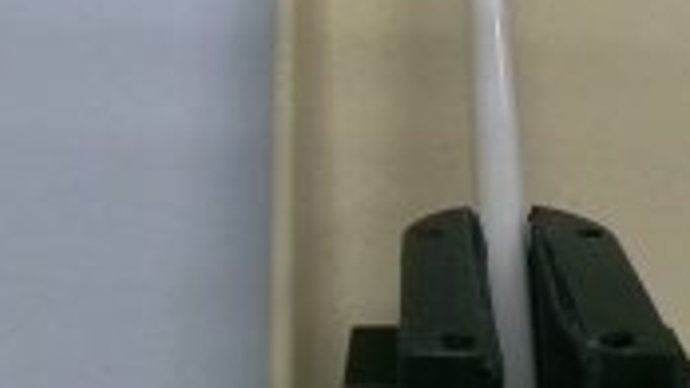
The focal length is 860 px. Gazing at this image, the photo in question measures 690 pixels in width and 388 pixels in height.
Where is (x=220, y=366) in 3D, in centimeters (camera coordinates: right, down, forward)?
(-1.6, 2.2, 11.2)

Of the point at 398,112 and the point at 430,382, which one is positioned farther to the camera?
the point at 398,112

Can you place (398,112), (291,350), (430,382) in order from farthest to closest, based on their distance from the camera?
(398,112) → (291,350) → (430,382)

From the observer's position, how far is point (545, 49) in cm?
14.3

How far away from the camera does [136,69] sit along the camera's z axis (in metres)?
0.138

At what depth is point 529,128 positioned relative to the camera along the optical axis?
0.437 feet

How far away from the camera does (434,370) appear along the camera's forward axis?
0.074 m

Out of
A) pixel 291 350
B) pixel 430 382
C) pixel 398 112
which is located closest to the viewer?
pixel 430 382

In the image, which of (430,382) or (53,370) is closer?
(430,382)

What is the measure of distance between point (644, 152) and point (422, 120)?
35mm

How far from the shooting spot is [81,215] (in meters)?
0.123

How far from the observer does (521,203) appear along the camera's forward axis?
103mm

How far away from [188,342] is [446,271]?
0.042 metres

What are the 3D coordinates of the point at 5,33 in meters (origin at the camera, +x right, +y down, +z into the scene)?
(-0.053, -0.025, 0.140)

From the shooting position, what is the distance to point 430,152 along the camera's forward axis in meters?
0.129

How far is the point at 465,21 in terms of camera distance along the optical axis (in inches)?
5.70

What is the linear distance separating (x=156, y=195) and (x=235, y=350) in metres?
0.027

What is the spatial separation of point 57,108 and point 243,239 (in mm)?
36

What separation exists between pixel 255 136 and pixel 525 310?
57 millimetres

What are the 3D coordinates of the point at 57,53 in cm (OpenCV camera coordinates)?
(-4.5, -2.2, 13.9)

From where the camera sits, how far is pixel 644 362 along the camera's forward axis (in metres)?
0.072

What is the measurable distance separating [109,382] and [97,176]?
32 mm

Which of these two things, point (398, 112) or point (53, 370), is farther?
point (398, 112)
